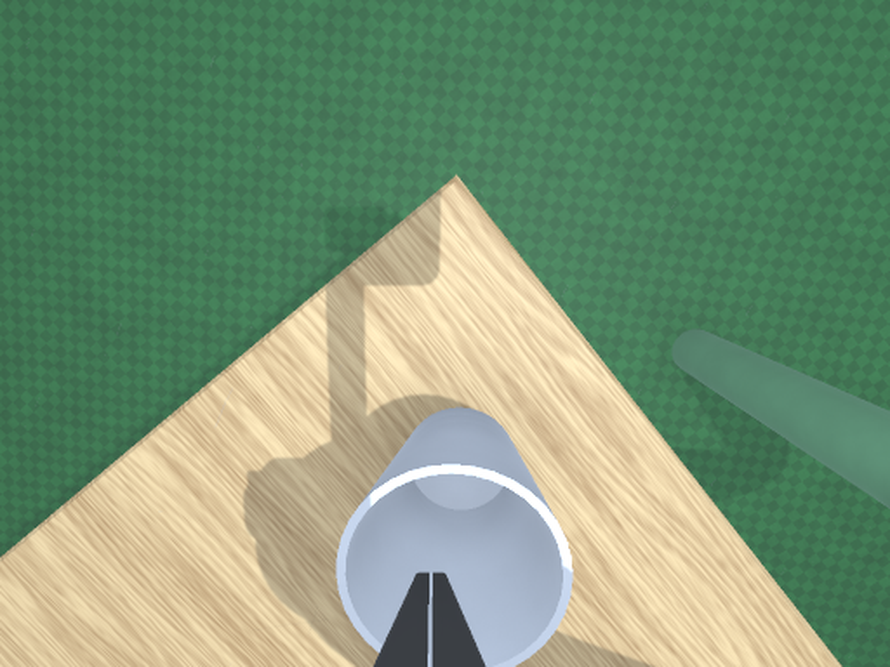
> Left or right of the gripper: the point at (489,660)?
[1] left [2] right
2
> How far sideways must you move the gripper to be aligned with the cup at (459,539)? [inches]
Right by 0.5 inches.
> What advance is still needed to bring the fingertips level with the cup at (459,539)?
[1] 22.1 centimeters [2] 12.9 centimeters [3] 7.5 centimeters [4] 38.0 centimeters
3
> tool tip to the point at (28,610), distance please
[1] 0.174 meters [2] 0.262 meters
2
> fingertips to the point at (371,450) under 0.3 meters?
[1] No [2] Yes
2
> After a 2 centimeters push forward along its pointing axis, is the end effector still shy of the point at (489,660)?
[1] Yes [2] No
2
